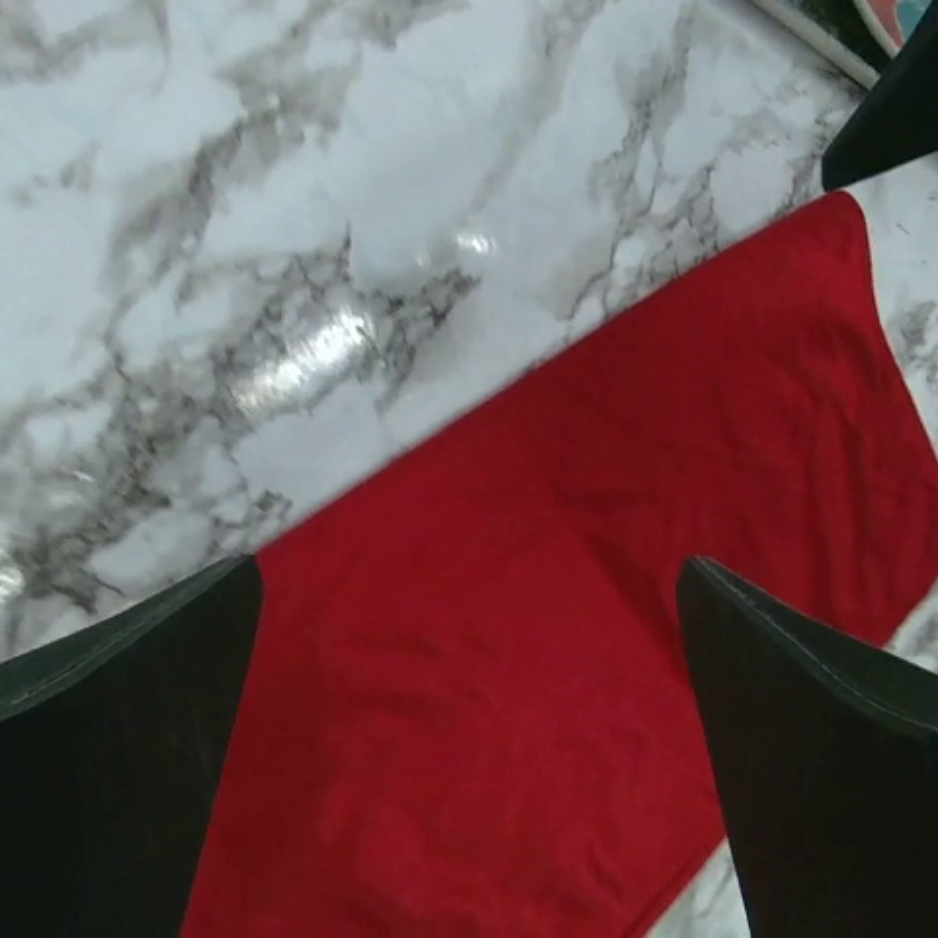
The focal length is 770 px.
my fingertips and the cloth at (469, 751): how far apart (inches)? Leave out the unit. 7.3
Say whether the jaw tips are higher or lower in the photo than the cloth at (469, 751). higher
